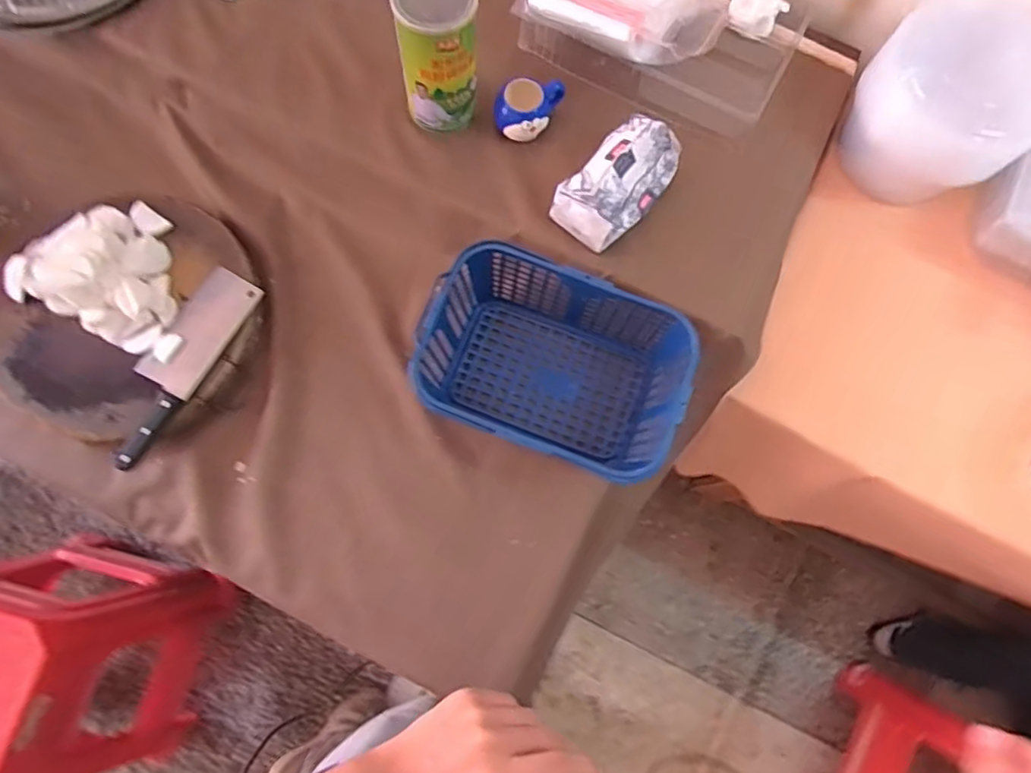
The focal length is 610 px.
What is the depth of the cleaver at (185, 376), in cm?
81.1
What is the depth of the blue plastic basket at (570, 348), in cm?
81.2
